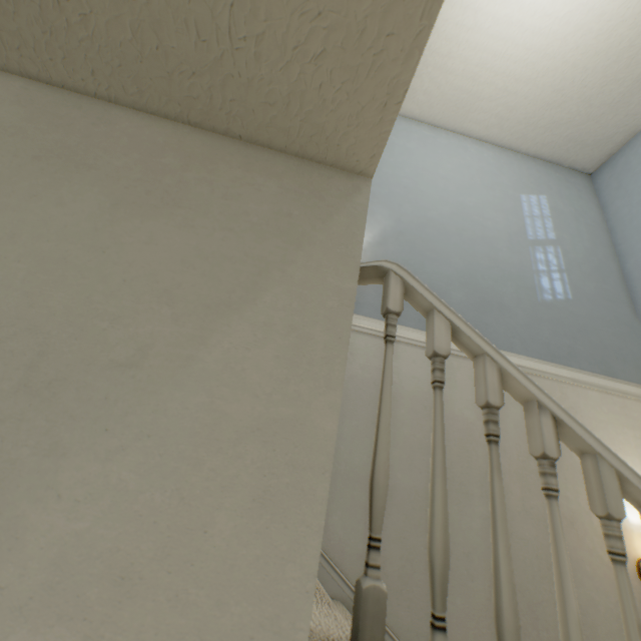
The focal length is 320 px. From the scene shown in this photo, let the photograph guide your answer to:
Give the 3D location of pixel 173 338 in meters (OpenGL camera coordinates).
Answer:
(-0.29, -0.03, -0.63)

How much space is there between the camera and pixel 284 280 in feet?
2.43

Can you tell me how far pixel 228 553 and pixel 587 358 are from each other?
2.85m

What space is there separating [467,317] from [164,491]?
7.44ft

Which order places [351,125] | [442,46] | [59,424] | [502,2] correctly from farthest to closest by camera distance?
1. [442,46]
2. [502,2]
3. [351,125]
4. [59,424]

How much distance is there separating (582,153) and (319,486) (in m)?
4.37

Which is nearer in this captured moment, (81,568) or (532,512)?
(81,568)

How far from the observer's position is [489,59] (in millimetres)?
2783

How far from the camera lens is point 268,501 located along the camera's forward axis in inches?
21.5

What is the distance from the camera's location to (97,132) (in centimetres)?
83

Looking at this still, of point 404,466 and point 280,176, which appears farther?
point 404,466

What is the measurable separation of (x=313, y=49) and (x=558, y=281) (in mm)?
2841

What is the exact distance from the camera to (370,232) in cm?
252

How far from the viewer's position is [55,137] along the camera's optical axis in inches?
31.3

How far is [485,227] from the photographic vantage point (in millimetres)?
2807

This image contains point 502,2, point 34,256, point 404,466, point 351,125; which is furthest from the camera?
point 502,2

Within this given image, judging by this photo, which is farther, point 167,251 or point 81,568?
point 167,251

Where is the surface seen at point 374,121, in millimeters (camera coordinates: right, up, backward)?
(135, 501, -808)

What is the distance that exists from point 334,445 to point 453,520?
5.13 feet

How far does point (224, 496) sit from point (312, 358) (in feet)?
0.96

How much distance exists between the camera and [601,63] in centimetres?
268

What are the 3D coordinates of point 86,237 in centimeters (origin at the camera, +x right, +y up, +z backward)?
(-51, 18, -69)

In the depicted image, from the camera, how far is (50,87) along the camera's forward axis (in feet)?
2.84
